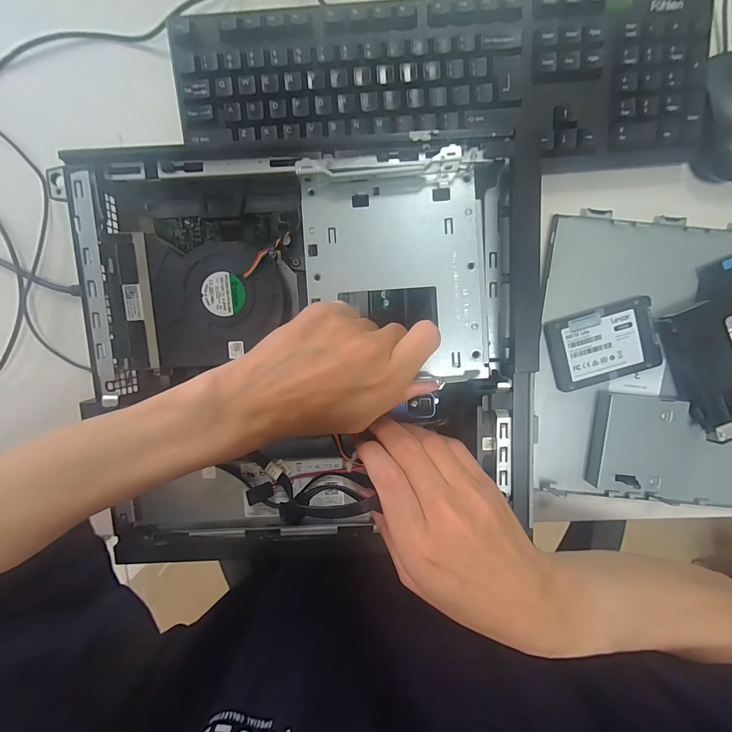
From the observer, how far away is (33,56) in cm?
29.1

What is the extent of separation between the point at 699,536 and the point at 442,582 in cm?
153.5

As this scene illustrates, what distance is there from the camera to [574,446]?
319 millimetres

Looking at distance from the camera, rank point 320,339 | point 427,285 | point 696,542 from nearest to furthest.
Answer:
point 320,339, point 427,285, point 696,542

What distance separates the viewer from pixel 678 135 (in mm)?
265

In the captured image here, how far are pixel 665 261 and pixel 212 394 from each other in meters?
0.408

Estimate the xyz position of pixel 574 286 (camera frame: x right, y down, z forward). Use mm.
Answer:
(196, -74, 295)

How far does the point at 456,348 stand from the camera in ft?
0.727

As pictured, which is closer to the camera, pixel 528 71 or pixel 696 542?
pixel 528 71

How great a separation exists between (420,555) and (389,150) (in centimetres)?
25.2

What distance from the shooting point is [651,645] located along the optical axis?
214 millimetres

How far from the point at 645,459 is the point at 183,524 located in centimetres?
41.8

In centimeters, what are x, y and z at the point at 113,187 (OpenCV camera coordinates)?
(-19.7, -13.9, 24.6)

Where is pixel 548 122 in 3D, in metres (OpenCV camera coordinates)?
(0.153, -0.204, 0.264)

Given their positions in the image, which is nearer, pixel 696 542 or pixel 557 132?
pixel 557 132

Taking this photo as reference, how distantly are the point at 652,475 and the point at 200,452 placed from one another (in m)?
0.398

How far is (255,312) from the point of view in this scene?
234mm

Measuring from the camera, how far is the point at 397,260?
0.731 feet

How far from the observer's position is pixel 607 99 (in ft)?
0.853

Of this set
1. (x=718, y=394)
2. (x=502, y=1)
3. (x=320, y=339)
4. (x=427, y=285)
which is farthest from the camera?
(x=718, y=394)

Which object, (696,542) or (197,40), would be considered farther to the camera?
(696,542)

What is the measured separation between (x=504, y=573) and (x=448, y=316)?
0.529ft

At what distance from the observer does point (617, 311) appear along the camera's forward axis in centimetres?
29.6
